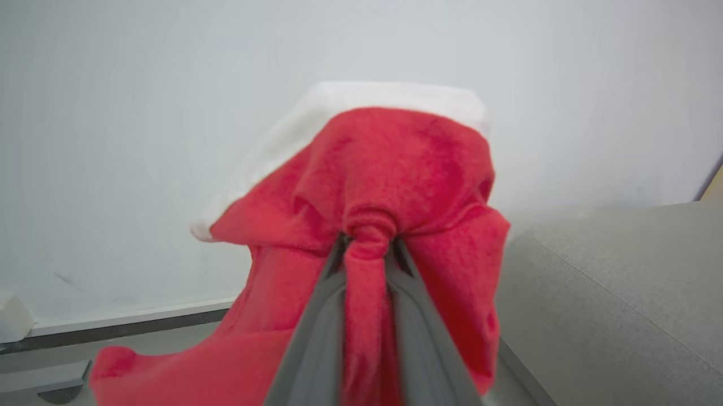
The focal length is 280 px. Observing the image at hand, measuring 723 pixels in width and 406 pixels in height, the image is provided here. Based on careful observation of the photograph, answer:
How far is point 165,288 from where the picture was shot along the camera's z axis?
608mm

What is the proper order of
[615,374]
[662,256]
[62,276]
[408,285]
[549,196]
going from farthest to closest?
[549,196], [62,276], [662,256], [615,374], [408,285]

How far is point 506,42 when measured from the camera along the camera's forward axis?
0.580 m

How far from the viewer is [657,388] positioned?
0.331m

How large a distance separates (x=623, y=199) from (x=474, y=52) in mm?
920

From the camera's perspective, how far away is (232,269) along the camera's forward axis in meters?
0.639

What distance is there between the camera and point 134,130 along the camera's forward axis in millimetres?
452

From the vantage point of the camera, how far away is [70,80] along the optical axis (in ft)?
1.287

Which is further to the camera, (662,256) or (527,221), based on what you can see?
(527,221)

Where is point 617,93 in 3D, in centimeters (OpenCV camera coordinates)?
(71.8, -34.4, 73.8)

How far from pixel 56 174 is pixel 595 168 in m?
1.354

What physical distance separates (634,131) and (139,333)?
151.9cm

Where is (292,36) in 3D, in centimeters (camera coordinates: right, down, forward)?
(-11.8, -30.6, 46.1)

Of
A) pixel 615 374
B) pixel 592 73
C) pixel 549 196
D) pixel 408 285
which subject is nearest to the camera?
pixel 408 285

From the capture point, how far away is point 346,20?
474 mm

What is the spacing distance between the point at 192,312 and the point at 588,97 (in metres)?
1.160

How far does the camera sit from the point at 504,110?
661mm

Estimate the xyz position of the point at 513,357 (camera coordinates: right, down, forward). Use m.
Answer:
(0.318, 0.298, 0.565)

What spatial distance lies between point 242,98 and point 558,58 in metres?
0.719

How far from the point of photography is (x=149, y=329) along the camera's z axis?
0.634 metres

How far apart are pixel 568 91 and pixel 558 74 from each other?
0.216 feet

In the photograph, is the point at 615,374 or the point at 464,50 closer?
the point at 615,374
